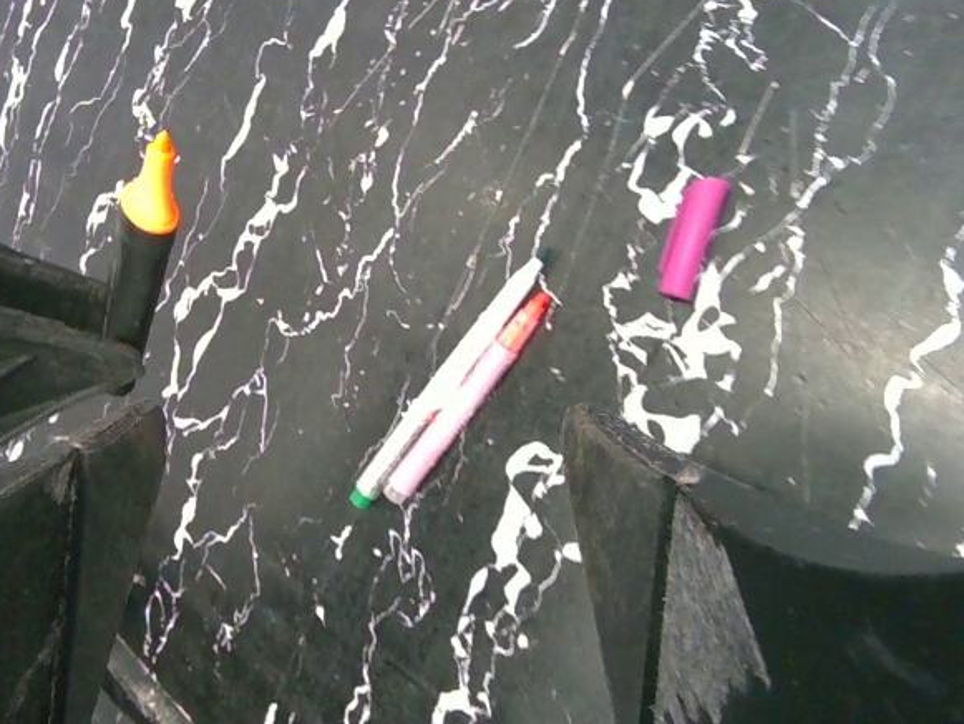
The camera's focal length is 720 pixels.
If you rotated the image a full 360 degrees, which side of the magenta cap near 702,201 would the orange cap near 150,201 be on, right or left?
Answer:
left
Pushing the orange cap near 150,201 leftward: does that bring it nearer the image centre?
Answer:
no
